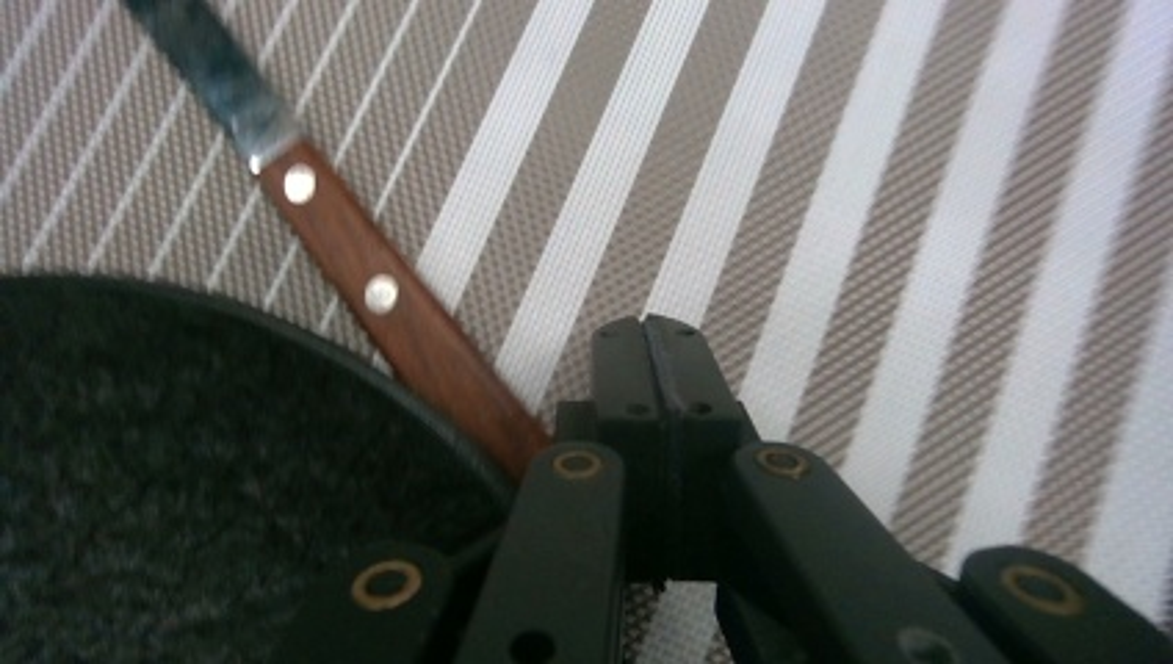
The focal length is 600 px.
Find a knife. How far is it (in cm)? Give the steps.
Pixel: (432, 358)
Opposite edges: (308, 249), (360, 208)
Apparent span = √((360 − 308)² + (249 − 208)²) = 66 px
Actual span ≈ 1.2 cm
Distance from the camera = focal length × actual span / apparent span = 600 × 1.2 / 66 = 10.9 cm
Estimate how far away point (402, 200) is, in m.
0.122
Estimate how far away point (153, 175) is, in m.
0.125
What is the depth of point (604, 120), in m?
0.123
